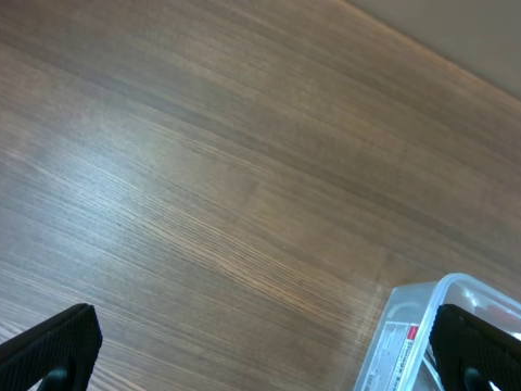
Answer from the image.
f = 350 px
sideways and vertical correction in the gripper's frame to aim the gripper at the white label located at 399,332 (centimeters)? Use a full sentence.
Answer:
The in-plane displacement from the gripper axis to the white label located at 399,332 amounts to 11.6 centimeters right and 17.0 centimeters down.
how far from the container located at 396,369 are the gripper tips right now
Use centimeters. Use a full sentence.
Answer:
Measured at the fingertips, my distance to the container located at 396,369 is 24.0 centimeters.
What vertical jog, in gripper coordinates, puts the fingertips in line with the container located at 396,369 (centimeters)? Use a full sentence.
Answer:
In the tool frame, the vertical correction needed to align with the container located at 396,369 is 17.8 centimeters down.
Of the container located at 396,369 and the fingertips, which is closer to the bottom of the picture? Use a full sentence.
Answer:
The container located at 396,369 is nearer the bottom of the picture than the fingertips.
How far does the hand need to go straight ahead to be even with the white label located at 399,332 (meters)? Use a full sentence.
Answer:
In the gripper's forward direction, the gap from the tips to the white label located at 399,332 measures 0.154 meters.
